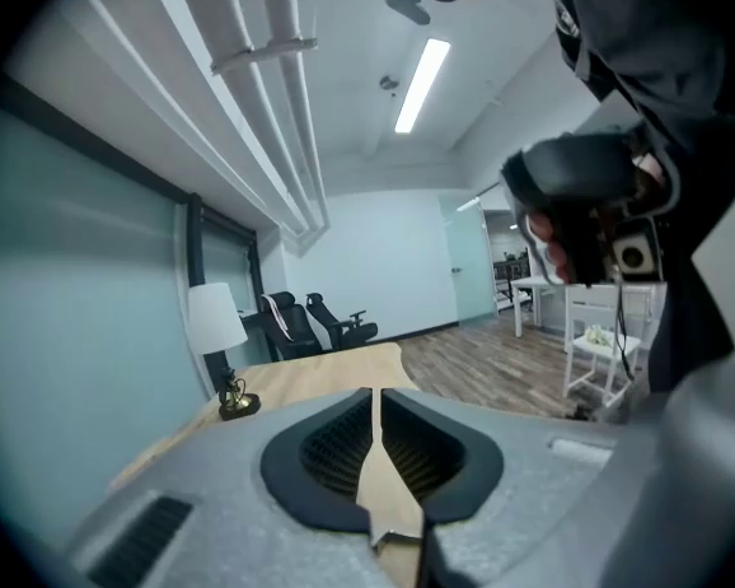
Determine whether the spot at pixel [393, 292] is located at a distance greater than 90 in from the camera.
yes
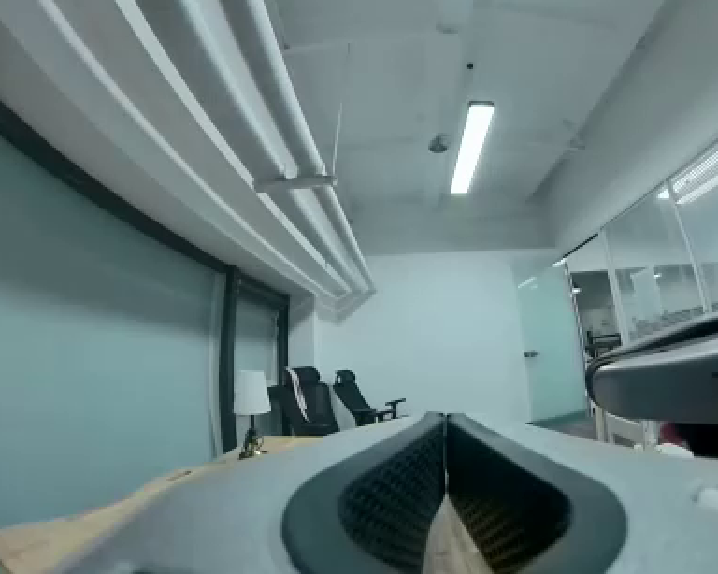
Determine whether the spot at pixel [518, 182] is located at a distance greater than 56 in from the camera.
yes
